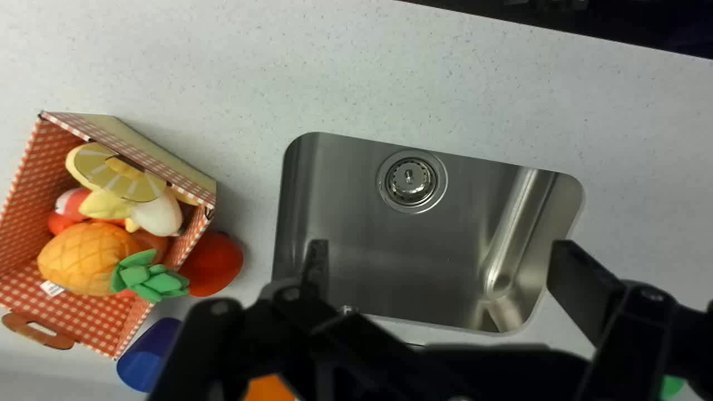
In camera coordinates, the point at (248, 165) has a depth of 0.502 m.
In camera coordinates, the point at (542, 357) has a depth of 0.093 m.
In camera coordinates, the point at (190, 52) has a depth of 0.448 m.
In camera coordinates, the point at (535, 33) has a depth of 0.433 m.
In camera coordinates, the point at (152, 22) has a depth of 0.435 m.
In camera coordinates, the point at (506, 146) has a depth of 0.487 m.
